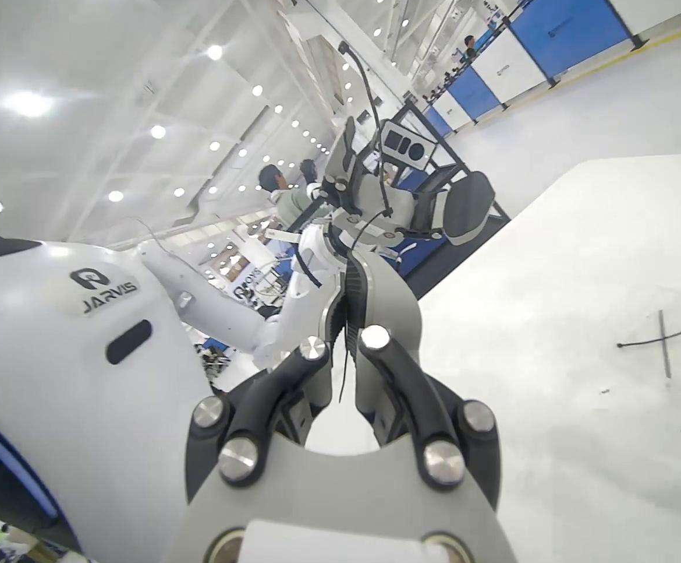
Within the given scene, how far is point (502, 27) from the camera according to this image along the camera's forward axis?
10.314ft

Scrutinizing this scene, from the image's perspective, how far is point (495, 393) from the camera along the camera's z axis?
397 millimetres

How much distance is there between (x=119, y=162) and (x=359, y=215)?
501.5cm

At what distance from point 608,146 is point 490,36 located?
9.651 feet

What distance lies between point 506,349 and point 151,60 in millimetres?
4470

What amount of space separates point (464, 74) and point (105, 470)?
5781mm

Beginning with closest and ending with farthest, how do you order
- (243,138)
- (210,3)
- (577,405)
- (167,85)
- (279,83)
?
1. (577,405)
2. (210,3)
3. (167,85)
4. (279,83)
5. (243,138)

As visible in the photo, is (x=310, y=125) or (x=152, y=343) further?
(x=310, y=125)

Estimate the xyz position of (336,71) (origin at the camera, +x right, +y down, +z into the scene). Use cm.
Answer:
(-3.8, -439.3, 559.5)

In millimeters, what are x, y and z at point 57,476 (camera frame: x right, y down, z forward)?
(-253, 175, 223)

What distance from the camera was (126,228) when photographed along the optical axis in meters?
4.911

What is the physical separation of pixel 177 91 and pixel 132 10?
1255 millimetres

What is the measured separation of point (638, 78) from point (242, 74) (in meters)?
4.908

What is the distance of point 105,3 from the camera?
2201 mm

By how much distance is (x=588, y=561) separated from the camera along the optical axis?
0.207 meters

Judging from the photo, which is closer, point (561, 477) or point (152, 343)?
point (561, 477)

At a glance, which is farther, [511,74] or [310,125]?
[310,125]

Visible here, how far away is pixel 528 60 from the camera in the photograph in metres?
3.220

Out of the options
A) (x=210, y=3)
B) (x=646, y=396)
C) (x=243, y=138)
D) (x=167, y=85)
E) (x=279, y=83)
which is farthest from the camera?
(x=243, y=138)

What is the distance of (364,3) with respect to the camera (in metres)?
4.271

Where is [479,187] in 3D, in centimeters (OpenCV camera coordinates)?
(11.5, -7.5, 22.1)

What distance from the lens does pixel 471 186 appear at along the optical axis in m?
0.224

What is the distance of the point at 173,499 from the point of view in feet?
0.959
